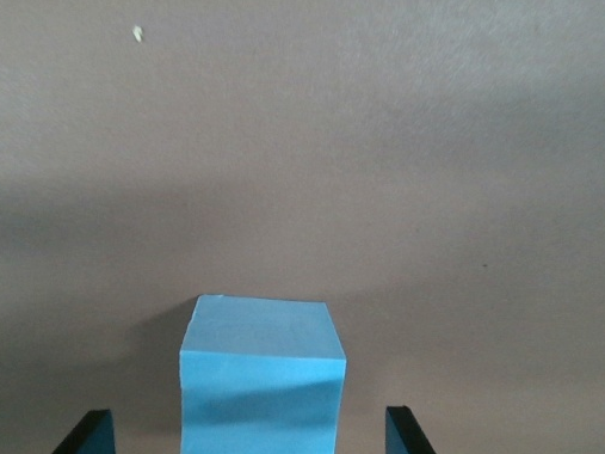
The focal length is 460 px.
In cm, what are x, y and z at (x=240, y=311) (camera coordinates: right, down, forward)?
(-2.7, 3.7, 19.8)

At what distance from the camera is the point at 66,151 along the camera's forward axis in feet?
0.634

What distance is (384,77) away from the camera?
0.662 feet

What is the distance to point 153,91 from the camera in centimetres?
19.2

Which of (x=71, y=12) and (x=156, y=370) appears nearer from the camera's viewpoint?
(x=71, y=12)

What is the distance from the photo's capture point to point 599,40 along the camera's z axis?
0.209 m

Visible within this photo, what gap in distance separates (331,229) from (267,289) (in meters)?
0.041

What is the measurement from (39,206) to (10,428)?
0.114 meters

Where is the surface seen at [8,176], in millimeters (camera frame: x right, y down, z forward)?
(-126, -22, 192)

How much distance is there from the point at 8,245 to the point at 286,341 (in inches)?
5.21

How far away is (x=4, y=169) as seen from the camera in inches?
7.54

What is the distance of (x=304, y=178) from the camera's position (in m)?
0.207

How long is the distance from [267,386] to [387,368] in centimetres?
9.3

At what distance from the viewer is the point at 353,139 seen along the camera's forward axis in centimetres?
20.6

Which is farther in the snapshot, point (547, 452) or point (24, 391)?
point (547, 452)

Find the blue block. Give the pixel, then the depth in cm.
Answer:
(260, 394), 16.0 cm

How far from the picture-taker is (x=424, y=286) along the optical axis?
0.225 metres

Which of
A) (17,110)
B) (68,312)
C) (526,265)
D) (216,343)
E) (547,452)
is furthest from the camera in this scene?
(547,452)
